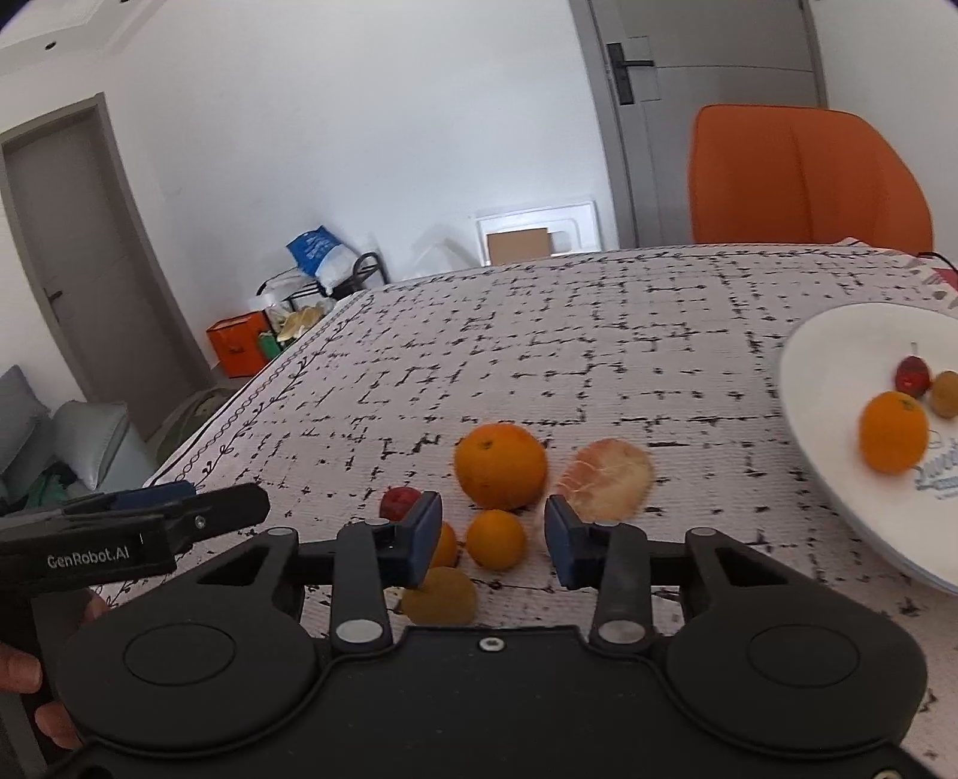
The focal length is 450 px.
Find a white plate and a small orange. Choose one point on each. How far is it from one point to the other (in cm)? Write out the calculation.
White plate: at (843, 358), depth: about 18.9 cm
Small orange: at (494, 537), depth: about 16.9 cm
Gap across the image: about 20.5 cm
Depth gap = 18.9 - 16.9 = 2.0 cm
Distance = sqrt(gap across the image^2 + depth gap^2) = sqrt(20.5^2 + 2.0^2) = 20.6 cm
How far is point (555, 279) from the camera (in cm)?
41.8
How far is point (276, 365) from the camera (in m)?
0.414
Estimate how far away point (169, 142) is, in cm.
166.3
